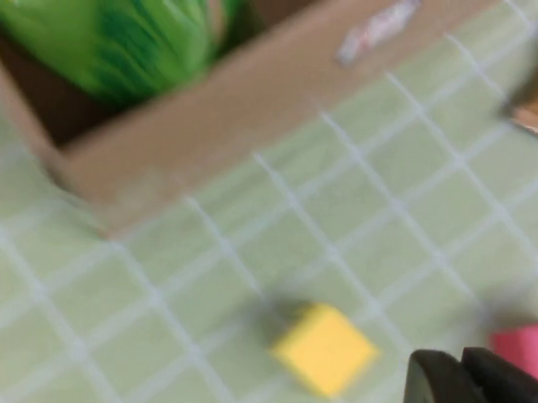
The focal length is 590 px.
what depth is the yellow cube at [324, 348] at
Roughly is fine. Tell me briefly. Roughly 12 inches from the viewpoint.
would the yellow cube at [324, 348] be more than 3 inches across no
